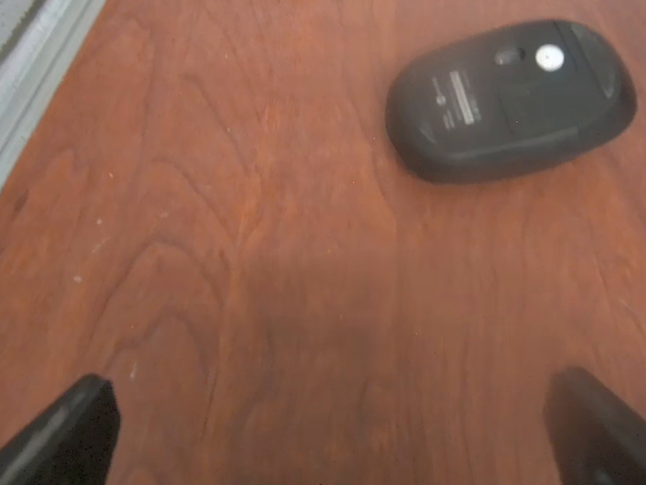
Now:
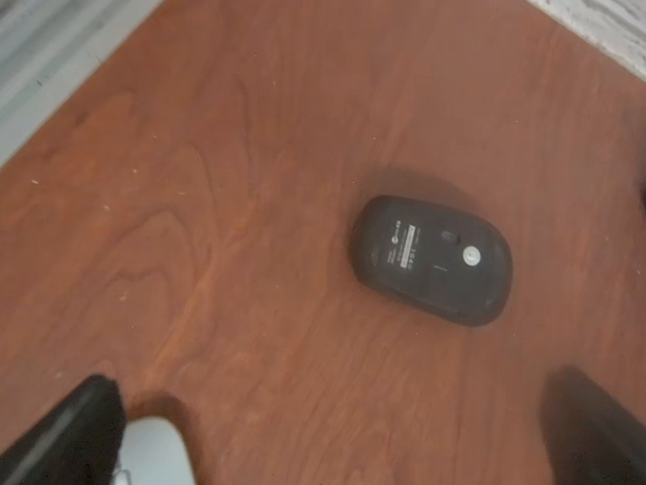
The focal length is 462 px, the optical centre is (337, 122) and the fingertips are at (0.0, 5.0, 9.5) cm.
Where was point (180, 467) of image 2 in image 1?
out of view
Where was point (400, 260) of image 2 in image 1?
[461, 117]
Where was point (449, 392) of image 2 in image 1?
[641, 251]
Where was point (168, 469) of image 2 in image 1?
out of view
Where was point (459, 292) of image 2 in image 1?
[562, 105]
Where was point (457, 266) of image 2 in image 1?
[540, 79]
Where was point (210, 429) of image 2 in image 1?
out of view
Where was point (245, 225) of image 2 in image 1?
[256, 206]
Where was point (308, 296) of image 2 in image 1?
[376, 240]
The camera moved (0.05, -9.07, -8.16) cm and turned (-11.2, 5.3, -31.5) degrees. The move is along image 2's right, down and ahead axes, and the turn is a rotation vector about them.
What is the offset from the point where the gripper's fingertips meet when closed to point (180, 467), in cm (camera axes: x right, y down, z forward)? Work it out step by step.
Same point in image 1: out of view, so can't triangulate
Estimated depth ≈ 21.4 cm
Right of the camera ≈ -7.3 cm
Down from the camera ≈ 15.0 cm
From the fingertips = (right, down, depth) − fingertips = (-7.3, 15.0, 21.4) − (0.0, 5.0, 9.5) = (-7.3, 10.0, 11.9) cm
Between the fingers? no
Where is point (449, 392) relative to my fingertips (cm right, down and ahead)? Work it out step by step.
Same point in image 1: (641, 251)
Lens distortion: small, but non-square pixels can throw off triangulation
Estimated depth ≈ 27.5 cm
Right of the camera ≈ 6.7 cm
Down from the camera ≈ 15.0 cm
From the fingertips = (right, down, depth) − fingertips = (6.7, 15.0, 27.5) − (0.0, 5.0, 9.5) = (6.7, 10.0, 18.0) cm
Between the fingers? no
